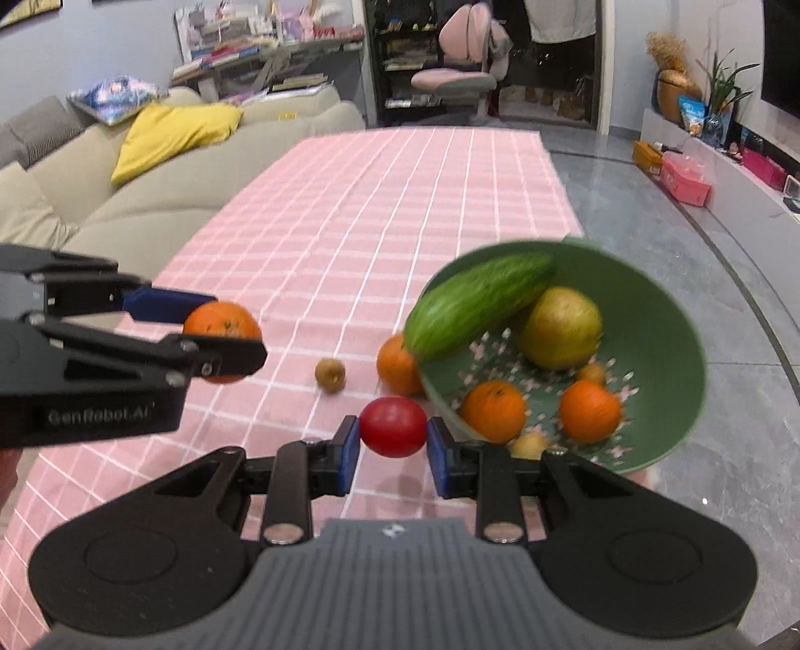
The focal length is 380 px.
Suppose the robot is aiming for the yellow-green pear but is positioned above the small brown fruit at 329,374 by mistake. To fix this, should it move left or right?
Right.

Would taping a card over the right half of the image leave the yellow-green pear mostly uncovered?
No.

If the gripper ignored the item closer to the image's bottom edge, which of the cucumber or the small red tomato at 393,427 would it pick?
The cucumber.

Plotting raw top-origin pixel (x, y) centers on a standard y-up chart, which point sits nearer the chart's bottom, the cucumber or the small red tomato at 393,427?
The cucumber.

